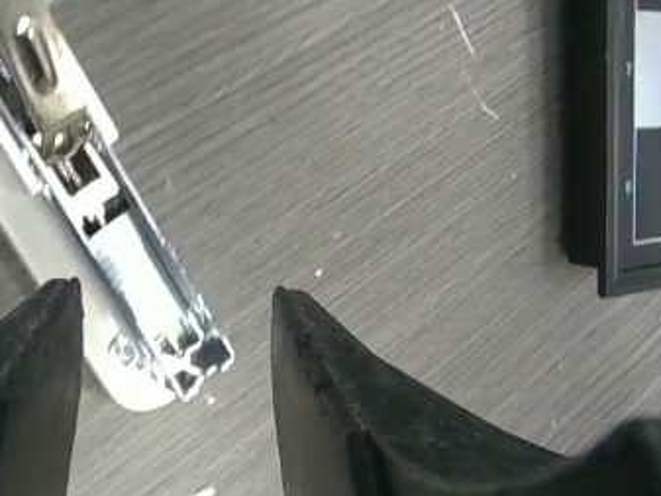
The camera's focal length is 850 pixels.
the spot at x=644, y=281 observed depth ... 28.5cm
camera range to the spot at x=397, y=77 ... 24.2cm
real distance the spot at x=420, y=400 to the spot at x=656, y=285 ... 21.1cm
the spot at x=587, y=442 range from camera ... 30.8cm
